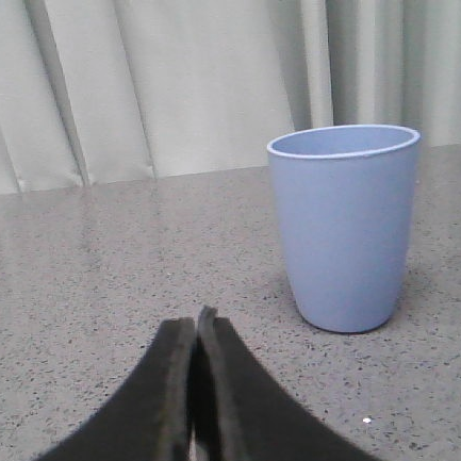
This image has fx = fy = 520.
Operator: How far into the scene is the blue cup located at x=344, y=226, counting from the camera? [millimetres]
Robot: 261 mm
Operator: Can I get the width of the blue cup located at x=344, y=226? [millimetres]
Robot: 68 mm
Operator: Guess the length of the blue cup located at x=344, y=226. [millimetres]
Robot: 122 mm
